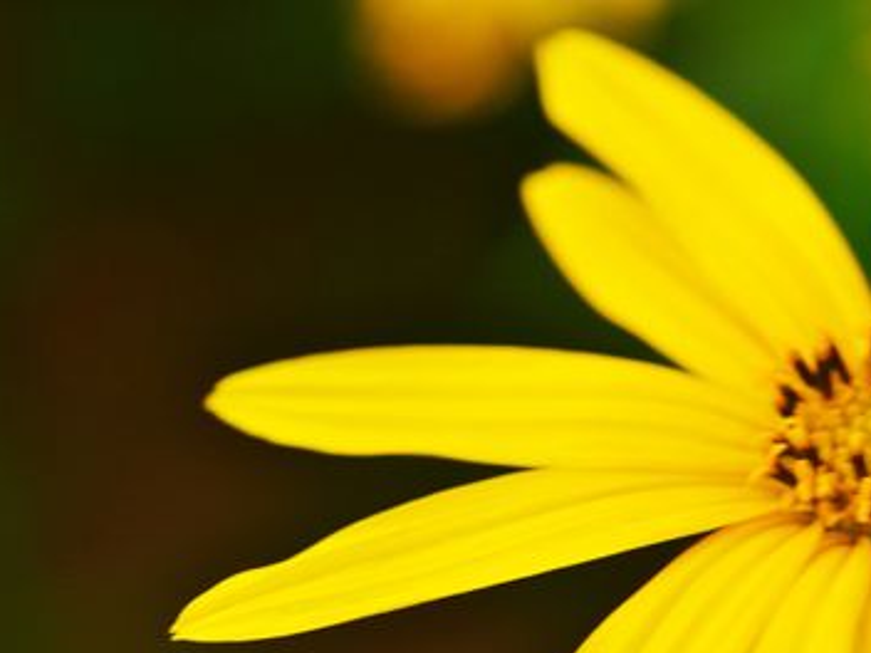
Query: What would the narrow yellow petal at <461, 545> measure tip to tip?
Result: 3.5 centimetres.
